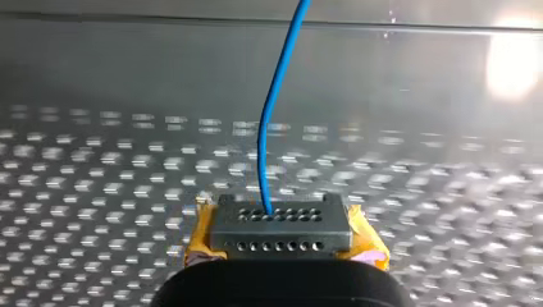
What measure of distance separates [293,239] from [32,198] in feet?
0.72

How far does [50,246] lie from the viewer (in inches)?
10.41

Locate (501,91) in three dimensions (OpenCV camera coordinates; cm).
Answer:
(11.1, -3.5, 18.8)

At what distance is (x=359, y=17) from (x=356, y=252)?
0.408ft

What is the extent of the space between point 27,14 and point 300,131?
165mm

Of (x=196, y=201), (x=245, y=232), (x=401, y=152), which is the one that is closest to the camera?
(x=245, y=232)

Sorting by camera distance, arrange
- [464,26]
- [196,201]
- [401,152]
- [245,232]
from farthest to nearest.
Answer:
[196,201] → [401,152] → [464,26] → [245,232]

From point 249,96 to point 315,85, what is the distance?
36 mm

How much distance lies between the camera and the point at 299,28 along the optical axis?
0.622 feet

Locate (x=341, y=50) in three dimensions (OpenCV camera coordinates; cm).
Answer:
(3.4, -5.7, 19.3)

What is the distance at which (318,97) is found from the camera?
8.00 inches

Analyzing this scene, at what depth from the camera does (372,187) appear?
0.704 feet

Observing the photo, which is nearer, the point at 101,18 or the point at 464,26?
the point at 464,26

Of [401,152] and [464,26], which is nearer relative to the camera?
[464,26]

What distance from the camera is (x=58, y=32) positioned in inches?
8.44

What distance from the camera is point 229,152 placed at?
222 millimetres

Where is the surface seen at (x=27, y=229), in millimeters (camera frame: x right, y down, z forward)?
(-167, 44, 263)

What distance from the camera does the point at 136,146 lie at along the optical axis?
0.753ft

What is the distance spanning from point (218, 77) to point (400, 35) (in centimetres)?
9.5

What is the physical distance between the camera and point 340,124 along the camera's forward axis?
0.21 metres

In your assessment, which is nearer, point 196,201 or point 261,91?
point 261,91

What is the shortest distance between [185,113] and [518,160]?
0.18 metres

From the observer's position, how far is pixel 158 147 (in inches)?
8.96
